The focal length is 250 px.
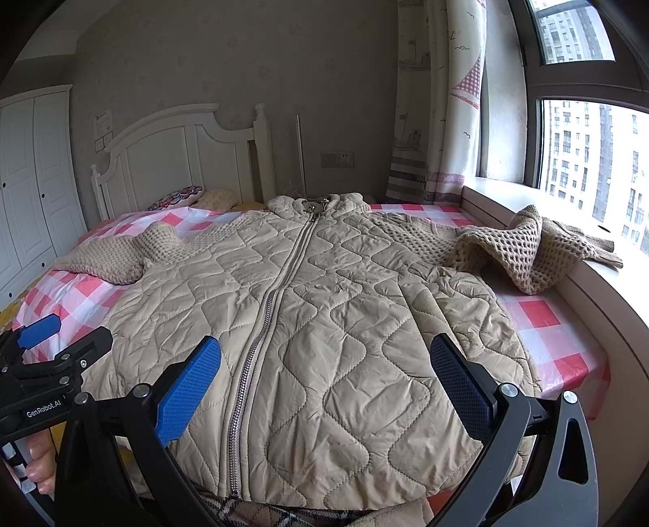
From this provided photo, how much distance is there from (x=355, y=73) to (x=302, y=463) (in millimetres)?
1449

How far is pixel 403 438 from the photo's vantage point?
149mm

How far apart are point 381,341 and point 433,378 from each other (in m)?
0.06

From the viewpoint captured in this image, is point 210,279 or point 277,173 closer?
point 210,279

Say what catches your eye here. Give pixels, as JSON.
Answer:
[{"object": "window", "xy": [588, 154]}]

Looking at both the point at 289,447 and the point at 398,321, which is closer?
the point at 289,447

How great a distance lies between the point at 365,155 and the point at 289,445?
1.32 metres

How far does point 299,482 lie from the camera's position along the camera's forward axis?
13.6 centimetres

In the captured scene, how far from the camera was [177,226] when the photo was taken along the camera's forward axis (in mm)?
627

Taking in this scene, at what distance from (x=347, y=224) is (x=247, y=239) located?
7.81 inches

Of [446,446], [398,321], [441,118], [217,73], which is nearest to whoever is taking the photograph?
[446,446]

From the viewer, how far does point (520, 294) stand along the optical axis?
0.944 feet

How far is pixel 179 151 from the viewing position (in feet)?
3.98

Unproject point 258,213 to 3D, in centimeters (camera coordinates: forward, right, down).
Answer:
(57.1, -16.1, -13.0)

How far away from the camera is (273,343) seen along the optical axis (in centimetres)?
23.4

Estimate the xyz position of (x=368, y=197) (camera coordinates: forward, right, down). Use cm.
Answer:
(129.0, 22.0, -37.8)

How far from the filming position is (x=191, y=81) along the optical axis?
40.50 inches

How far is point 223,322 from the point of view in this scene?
0.849ft
